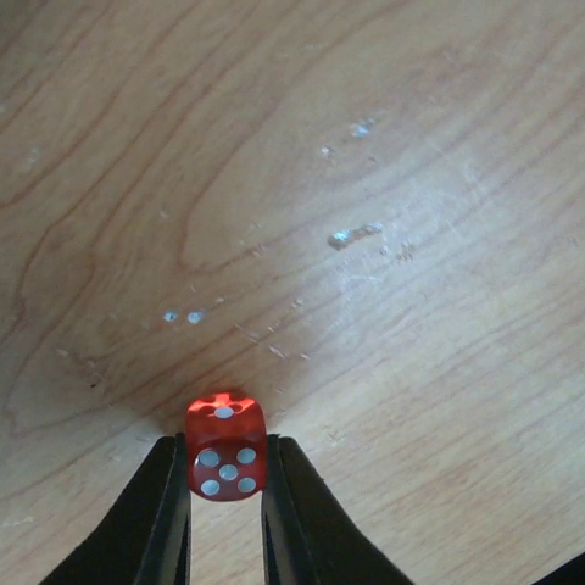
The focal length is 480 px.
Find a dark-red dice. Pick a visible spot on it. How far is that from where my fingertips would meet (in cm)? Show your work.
Where the fingertips would meet: pixel (228, 466), depth ≈ 9.5 cm
Dark-red dice: pixel (224, 421), depth ≈ 9.4 cm
Ahead = object depth - fingertip depth = 9.4 - 9.5 = -0.1 cm
Right of the fingertips ≈ -0.1 cm
Down from the fingertips ≈ -1.0 cm
Total distance = √(ahead² + right² + down²) = √((-0.1)² + (-0.1)² + (-1.0)²) = 1.0 cm
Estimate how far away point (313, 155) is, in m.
0.087
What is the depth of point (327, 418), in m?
0.106
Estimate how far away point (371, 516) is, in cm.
11.7
